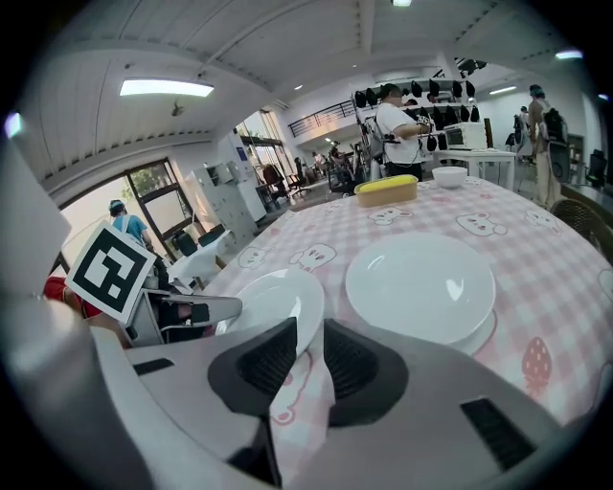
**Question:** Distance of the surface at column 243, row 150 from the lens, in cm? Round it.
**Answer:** That's 357 centimeters.

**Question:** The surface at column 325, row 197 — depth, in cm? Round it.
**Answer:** It's about 324 centimeters away.

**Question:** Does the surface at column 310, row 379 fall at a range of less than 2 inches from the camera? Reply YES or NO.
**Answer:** NO

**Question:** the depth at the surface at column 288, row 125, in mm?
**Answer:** The camera is 4179 millimeters from the surface at column 288, row 125.

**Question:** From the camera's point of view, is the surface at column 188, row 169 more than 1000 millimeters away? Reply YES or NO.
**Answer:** YES

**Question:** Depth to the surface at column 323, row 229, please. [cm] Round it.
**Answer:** I'd estimate 34 centimeters.

